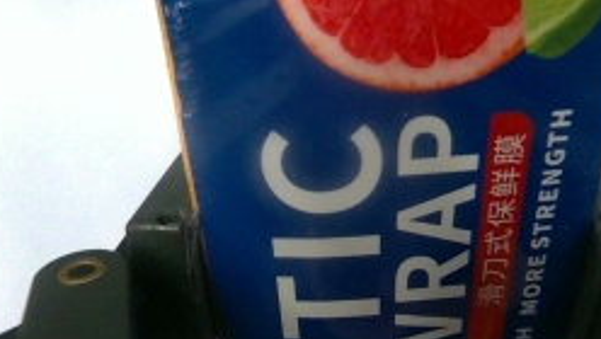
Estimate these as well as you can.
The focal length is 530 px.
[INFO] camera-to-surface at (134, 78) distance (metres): 0.239
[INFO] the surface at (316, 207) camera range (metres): 0.066
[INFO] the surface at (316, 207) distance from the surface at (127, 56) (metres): 0.200
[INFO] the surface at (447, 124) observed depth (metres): 0.060
